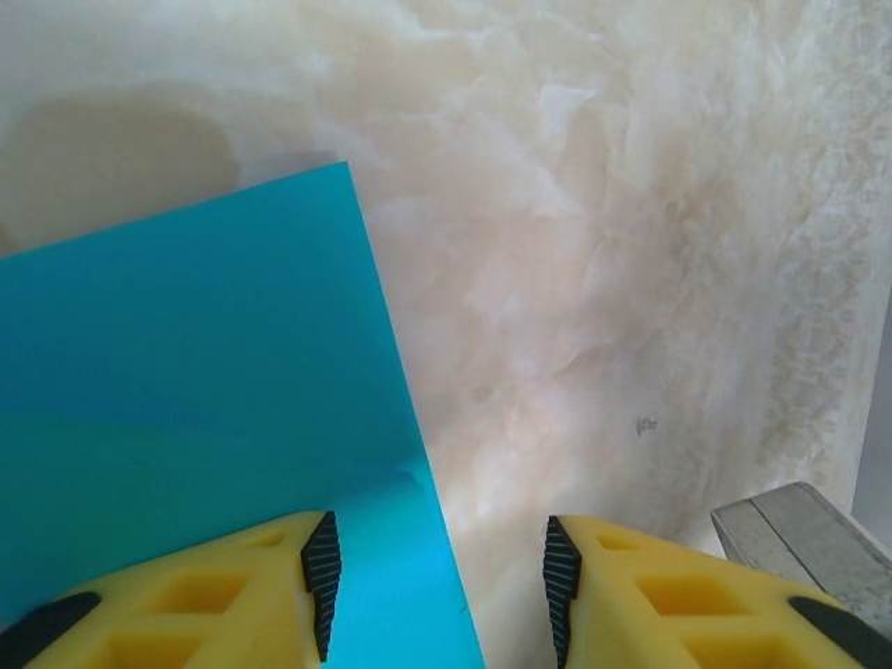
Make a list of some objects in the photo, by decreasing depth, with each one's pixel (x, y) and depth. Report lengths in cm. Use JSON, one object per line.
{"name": "gray metal block", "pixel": [790, 531], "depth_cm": 11.5}
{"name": "blue paper sheet", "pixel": [191, 375], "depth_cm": 7.6}

